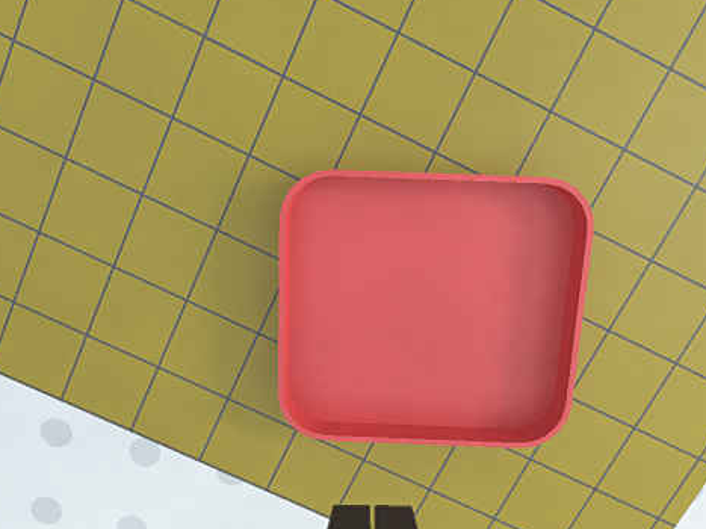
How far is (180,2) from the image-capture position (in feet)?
0.61

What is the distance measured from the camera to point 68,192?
7.80 inches

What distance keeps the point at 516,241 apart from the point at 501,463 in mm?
95

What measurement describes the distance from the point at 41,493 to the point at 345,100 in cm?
21.2

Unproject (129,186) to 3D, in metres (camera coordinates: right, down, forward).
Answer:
(-0.086, -0.030, 0.197)

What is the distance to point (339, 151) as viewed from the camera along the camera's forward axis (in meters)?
0.19

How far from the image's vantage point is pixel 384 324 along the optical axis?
20.2cm

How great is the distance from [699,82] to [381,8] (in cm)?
11.8

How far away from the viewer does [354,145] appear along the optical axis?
0.19 m

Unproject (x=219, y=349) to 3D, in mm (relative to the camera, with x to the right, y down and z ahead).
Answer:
(-54, 35, 208)

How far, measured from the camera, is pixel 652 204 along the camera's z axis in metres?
0.20

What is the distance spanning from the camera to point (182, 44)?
189 mm

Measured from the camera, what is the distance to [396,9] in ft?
0.61
